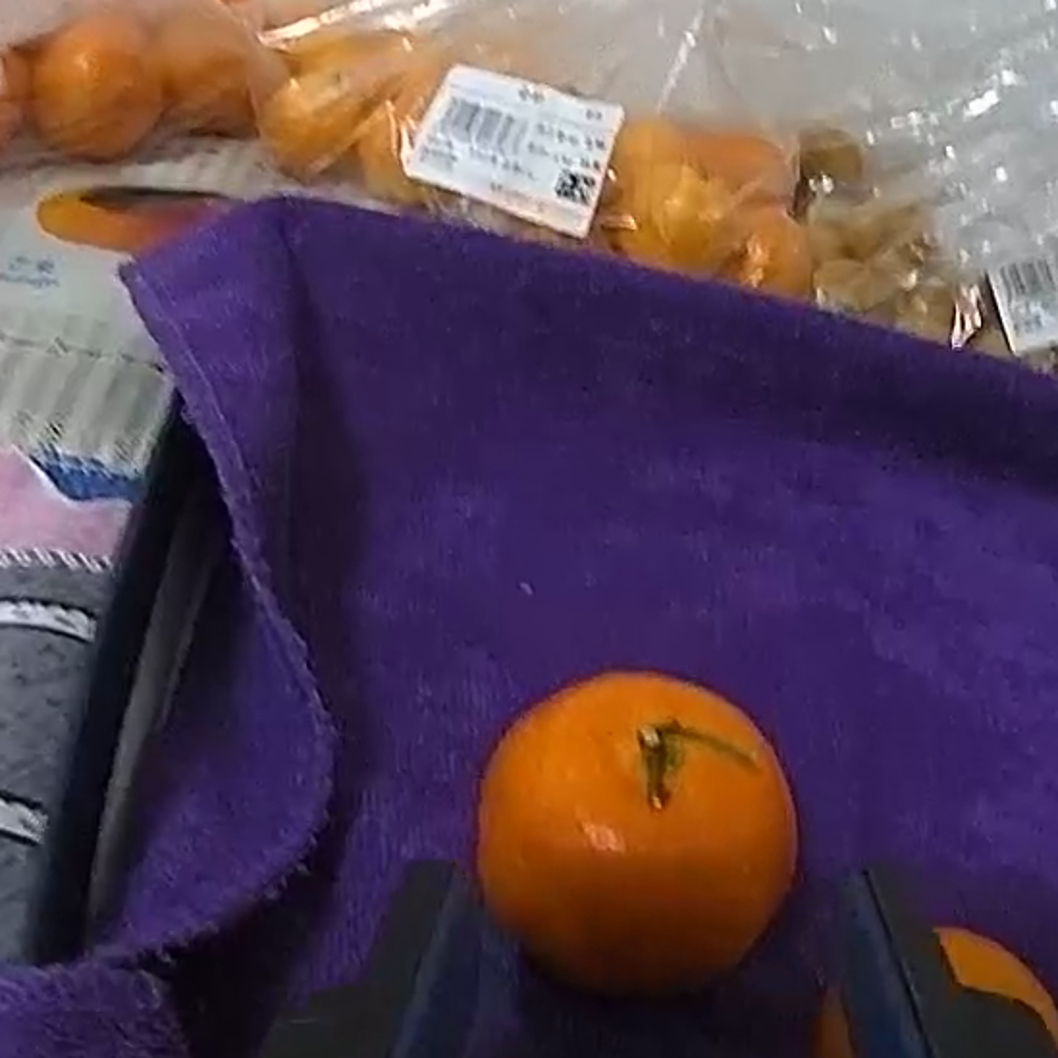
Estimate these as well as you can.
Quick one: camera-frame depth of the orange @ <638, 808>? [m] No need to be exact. 0.14 m from the camera.
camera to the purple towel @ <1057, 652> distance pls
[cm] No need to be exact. Around 25 cm.
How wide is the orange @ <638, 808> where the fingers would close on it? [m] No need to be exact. roughly 0.04 m
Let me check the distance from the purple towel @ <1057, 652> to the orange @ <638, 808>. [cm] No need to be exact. Roughly 15 cm in a straight line.
